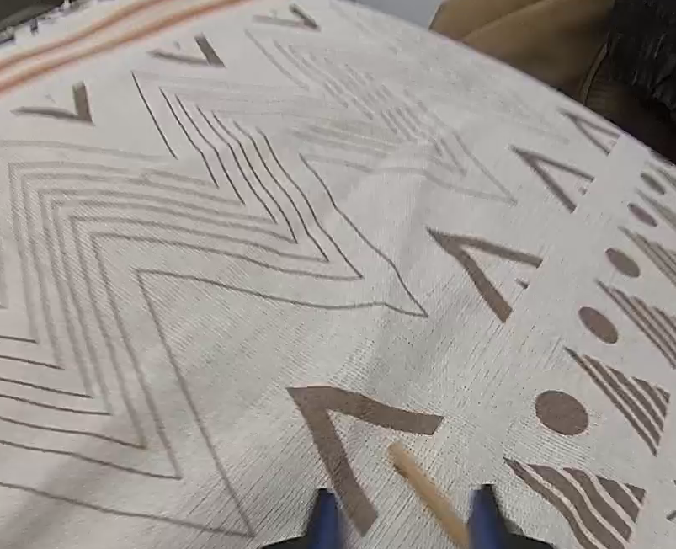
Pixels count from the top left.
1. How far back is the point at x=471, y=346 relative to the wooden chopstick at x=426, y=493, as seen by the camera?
1.3 inches.
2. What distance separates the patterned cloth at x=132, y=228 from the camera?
6.8 inches.
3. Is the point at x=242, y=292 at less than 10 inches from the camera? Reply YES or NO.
YES.
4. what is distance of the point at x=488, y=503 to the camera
4.1 inches.
